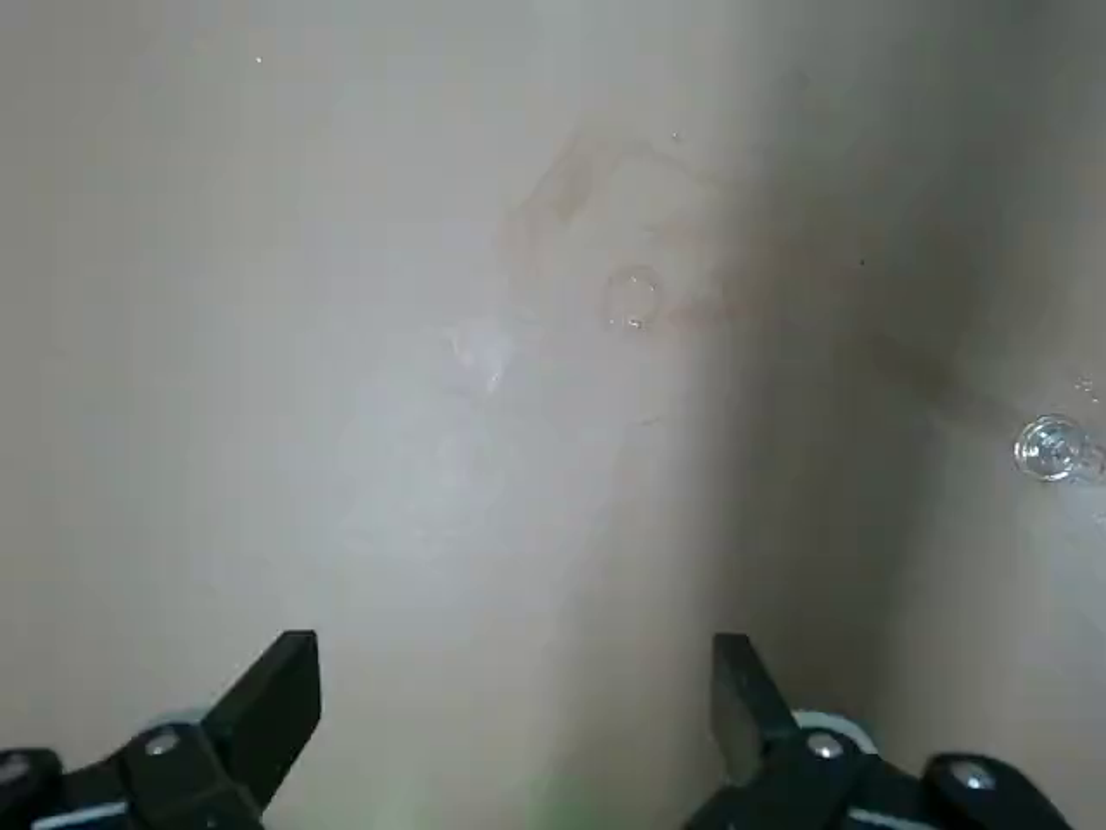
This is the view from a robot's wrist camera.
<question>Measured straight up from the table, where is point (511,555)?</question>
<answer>0 millimetres</answer>
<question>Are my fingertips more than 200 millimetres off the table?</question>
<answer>yes</answer>
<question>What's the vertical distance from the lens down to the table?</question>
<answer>599 millimetres</answer>
